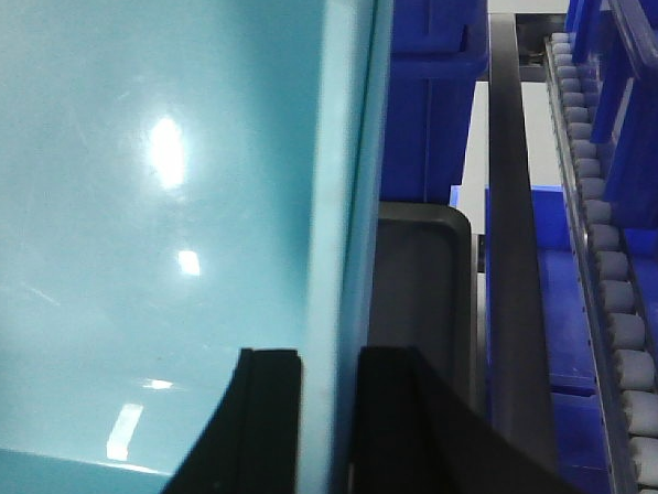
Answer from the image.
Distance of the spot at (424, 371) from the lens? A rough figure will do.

That's 101 millimetres.

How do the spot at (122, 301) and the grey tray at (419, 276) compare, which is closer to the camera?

The spot at (122, 301) sits closer.

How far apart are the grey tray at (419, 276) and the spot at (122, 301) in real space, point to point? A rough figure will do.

Around 328 millimetres.

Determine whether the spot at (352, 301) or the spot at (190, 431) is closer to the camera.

The nearer one is the spot at (352, 301).

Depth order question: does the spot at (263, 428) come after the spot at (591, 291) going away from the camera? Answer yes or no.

No

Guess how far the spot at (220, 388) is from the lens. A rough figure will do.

I'd estimate 210 millimetres.

